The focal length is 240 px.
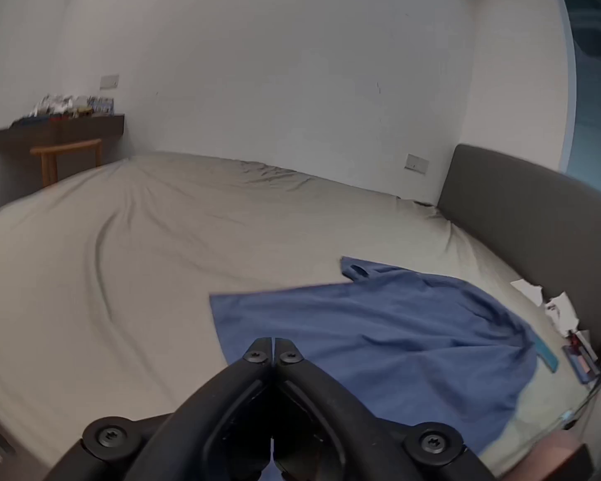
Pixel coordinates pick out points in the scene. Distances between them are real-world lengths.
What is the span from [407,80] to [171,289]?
158.9 centimetres

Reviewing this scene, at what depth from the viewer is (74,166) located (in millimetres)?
822

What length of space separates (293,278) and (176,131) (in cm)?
122.3

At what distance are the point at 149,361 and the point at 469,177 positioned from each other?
157.4 cm

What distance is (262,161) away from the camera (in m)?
1.31

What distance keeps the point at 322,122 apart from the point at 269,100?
32.5 cm

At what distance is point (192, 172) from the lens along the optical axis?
939mm

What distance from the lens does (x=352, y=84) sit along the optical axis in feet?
3.76

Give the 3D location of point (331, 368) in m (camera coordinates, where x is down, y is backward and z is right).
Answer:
(0.170, -0.286, 0.044)

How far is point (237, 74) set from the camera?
1054mm

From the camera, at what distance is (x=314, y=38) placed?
1001 mm

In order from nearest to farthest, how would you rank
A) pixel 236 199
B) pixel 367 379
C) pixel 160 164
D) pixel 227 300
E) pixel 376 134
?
pixel 367 379, pixel 227 300, pixel 236 199, pixel 160 164, pixel 376 134

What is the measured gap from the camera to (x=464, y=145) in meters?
1.17

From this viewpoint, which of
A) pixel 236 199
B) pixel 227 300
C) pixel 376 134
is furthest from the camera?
pixel 376 134

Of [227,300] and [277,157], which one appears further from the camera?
[277,157]

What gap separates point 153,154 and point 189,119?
0.30 meters

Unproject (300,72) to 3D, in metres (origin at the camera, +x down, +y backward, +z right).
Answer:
(-0.925, -1.089, 0.020)

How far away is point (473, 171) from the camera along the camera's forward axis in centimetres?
111.1

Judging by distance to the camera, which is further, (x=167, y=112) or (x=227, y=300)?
(x=167, y=112)

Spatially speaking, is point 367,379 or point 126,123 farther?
point 126,123

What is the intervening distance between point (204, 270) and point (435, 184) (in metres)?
1.62

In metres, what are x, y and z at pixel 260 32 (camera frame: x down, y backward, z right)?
(-1.143, -0.953, -0.185)

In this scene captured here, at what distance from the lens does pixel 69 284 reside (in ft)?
0.86
